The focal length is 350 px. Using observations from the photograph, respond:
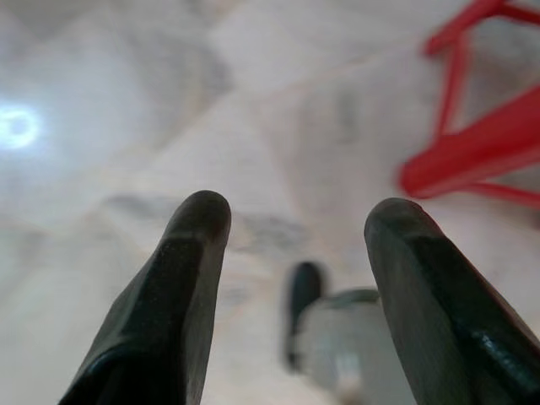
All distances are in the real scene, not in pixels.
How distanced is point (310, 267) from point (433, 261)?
1.916ft

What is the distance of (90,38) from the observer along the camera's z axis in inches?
32.02

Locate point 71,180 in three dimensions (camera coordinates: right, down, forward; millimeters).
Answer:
(-431, -51, 726)

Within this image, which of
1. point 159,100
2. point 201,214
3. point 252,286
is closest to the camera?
point 201,214

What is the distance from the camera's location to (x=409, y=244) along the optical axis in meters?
0.074

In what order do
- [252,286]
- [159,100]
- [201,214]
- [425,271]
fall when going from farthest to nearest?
[159,100]
[252,286]
[201,214]
[425,271]

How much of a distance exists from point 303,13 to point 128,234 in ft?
2.086

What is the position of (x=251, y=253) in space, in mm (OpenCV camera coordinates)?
(-39, 94, 647)

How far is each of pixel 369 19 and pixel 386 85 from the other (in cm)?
17.3

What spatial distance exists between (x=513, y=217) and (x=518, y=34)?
446mm

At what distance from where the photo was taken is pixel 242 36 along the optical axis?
775mm

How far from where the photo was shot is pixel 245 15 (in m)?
0.784

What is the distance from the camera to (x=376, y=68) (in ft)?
2.539

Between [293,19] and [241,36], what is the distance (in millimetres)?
129

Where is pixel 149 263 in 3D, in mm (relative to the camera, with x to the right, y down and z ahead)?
(-24, 11, 65)

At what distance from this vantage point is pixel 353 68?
0.773 m

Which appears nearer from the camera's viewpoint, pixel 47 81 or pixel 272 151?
pixel 272 151

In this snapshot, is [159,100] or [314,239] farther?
[159,100]

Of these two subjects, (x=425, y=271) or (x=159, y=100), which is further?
(x=159, y=100)

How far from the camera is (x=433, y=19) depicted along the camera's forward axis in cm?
79.8

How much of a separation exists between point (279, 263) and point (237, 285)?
8.9cm

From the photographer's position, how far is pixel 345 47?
0.783m

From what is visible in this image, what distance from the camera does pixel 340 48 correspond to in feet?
2.566
